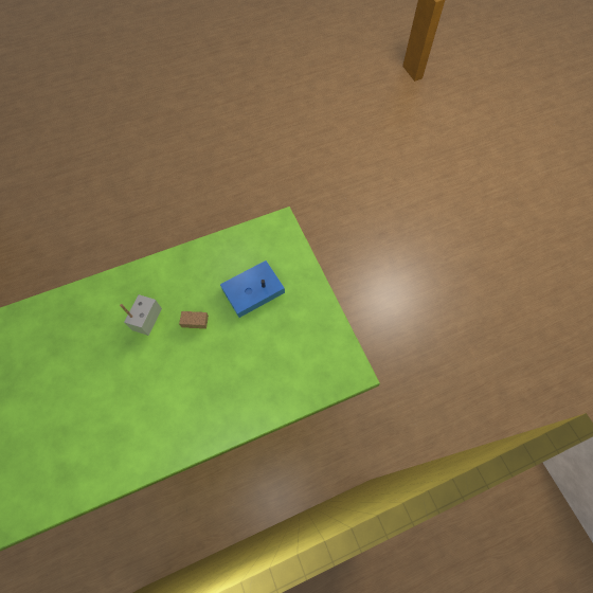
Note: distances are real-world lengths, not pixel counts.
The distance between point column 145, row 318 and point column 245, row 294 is 0.242 m.
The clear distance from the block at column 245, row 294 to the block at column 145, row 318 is 0.157 m.
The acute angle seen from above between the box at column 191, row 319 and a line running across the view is 3°.
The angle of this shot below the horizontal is 65°.
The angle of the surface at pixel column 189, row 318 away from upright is 89°.
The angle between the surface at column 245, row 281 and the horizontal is 0°.
